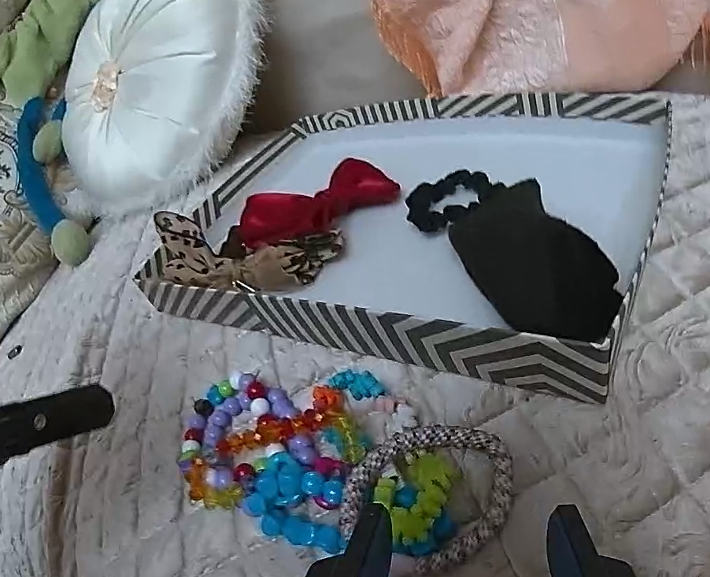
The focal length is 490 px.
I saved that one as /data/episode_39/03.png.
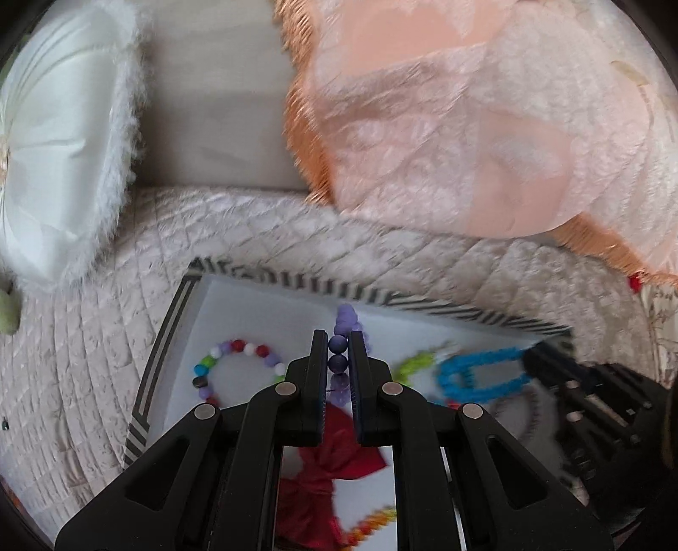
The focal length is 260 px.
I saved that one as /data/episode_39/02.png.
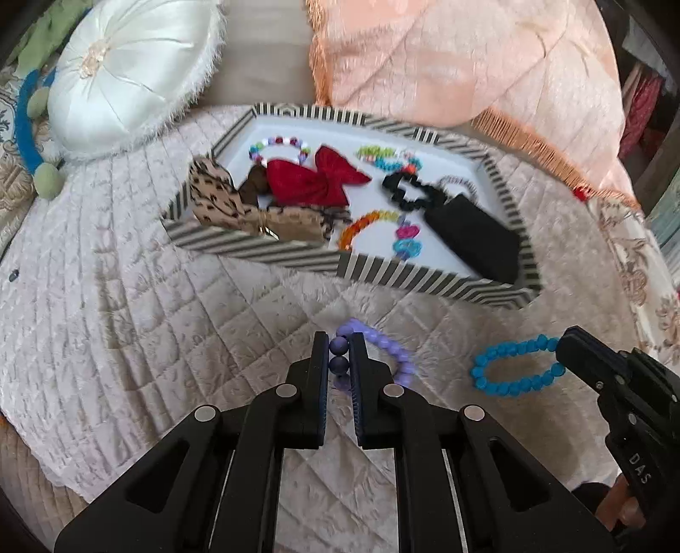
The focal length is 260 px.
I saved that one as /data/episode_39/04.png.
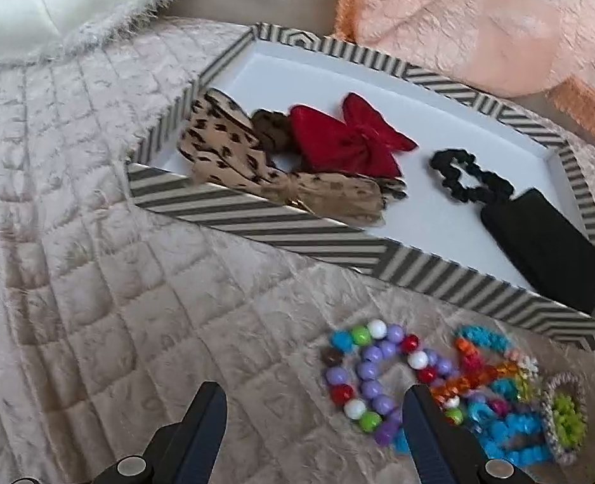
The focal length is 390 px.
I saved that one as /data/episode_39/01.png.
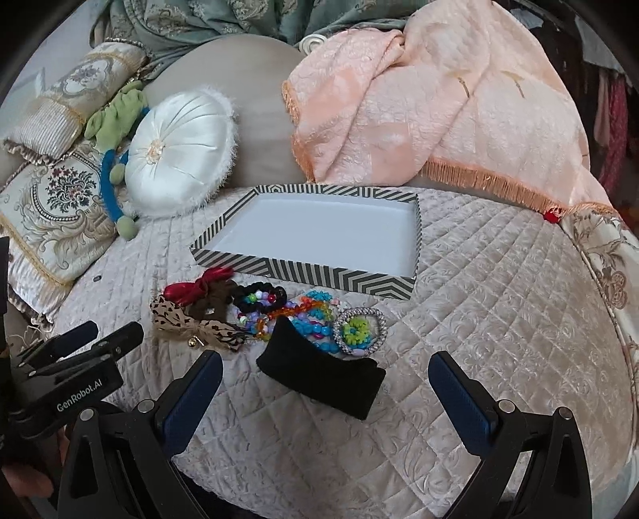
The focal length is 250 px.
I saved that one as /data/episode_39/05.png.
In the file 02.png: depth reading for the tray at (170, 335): 15.6 centimetres.
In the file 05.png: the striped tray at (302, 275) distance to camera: 30.1 centimetres.
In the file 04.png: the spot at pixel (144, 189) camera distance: 23.5 centimetres.
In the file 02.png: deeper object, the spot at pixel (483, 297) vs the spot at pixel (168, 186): The spot at pixel (168, 186).
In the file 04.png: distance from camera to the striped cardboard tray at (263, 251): 18.6 centimetres.
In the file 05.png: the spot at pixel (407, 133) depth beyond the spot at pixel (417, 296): 14.3 centimetres.
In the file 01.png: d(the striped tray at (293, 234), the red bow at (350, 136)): 9.0 centimetres.
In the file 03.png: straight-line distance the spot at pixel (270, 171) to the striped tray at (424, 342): 29.9 centimetres.
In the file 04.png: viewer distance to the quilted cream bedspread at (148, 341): 15.5 centimetres.
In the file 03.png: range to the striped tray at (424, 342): 19.3 centimetres.
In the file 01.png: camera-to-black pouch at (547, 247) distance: 23.0 centimetres.
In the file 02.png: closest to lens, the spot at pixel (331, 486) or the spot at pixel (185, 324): The spot at pixel (331, 486).
